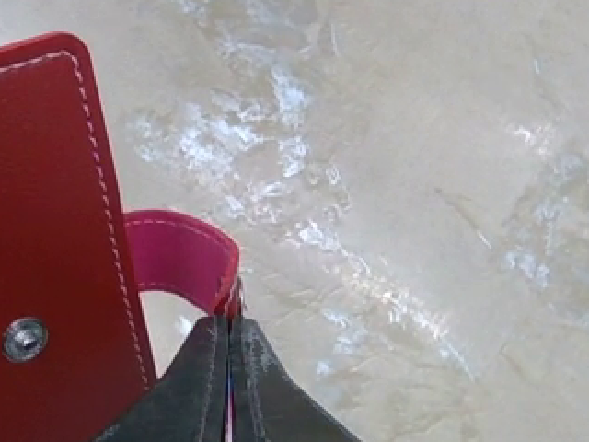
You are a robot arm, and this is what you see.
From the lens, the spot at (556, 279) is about 0.410 m away.
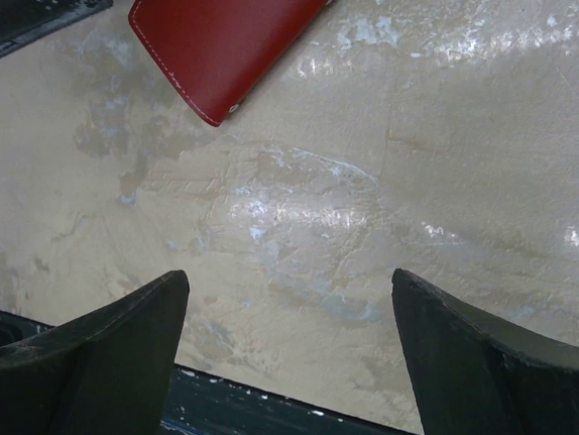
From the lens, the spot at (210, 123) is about 0.221 m away.
